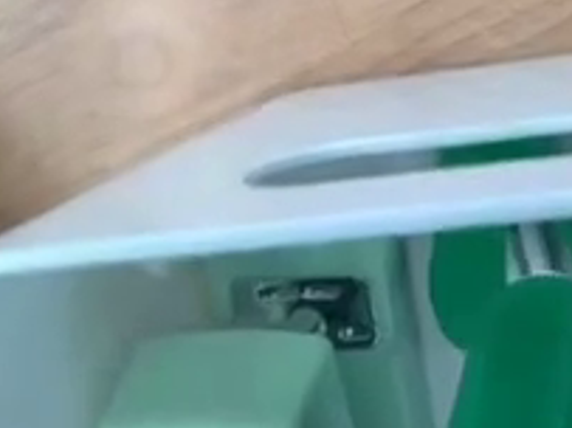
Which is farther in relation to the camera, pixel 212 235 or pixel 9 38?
pixel 9 38

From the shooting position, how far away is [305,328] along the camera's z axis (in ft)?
0.49

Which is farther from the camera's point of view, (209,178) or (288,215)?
(209,178)

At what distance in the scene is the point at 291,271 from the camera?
0.499 feet

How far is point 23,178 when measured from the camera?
0.19m

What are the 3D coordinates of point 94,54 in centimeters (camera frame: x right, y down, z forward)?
(-3.3, -2.8, 17.3)

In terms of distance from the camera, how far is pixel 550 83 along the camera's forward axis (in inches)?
4.94

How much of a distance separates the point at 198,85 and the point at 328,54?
0.03 meters

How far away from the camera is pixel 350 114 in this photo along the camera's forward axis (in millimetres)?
133

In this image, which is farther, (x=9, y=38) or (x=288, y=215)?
(x=9, y=38)

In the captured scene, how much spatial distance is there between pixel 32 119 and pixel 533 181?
0.12 m

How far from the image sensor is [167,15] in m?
0.17

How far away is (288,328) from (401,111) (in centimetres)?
4.3

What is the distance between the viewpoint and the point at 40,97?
18.0cm

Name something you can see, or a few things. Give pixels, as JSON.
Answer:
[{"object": "white bin", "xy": [63, 288]}]

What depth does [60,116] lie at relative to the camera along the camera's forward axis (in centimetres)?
18.0

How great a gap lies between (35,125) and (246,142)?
6.8 centimetres

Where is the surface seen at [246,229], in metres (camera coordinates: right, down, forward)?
(-0.003, 0.002, 0.085)
